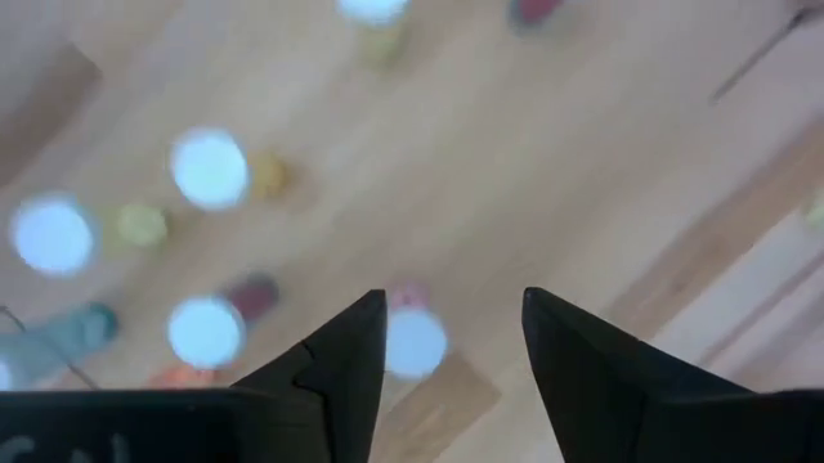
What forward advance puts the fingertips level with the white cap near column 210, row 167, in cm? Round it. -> 5 centimeters
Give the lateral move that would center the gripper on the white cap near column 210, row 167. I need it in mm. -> Left 83 millimeters
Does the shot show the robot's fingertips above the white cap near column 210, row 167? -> No
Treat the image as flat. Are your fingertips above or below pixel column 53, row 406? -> Above
